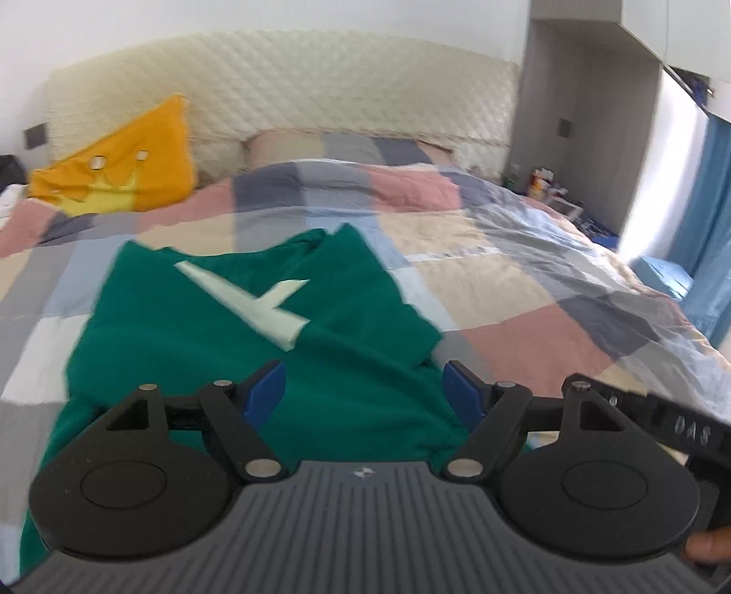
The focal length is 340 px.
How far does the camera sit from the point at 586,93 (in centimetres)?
114.7

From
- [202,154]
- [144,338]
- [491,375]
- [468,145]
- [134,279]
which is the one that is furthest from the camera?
[468,145]

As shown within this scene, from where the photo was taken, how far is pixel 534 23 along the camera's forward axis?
97.1 centimetres

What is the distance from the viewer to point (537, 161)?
1.346 m

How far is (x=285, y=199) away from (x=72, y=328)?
539mm

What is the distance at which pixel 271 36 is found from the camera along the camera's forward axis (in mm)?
846

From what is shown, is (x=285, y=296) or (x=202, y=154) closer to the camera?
(x=285, y=296)

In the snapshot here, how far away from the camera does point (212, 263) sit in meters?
0.481

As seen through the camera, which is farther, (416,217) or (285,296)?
(416,217)

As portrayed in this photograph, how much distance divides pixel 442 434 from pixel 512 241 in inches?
24.88

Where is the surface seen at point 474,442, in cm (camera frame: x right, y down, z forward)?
(2.4, 3.5, 7.0)

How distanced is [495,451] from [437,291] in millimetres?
540

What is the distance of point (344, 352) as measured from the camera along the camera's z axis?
0.333 m

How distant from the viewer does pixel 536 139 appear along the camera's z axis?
1280 mm

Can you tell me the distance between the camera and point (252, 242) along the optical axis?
654mm

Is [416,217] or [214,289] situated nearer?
[214,289]

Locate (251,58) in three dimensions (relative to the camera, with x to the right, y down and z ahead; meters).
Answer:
(-0.364, -0.724, 0.864)

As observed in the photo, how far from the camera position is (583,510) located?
0.042 meters

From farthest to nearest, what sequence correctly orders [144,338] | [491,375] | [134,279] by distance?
[491,375] → [134,279] → [144,338]

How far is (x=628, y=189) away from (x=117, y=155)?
6.038 ft

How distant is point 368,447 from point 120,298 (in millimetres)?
329

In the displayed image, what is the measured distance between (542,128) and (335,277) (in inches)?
52.57

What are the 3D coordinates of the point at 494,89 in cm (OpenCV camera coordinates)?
(49.6, -76.6, 110.3)
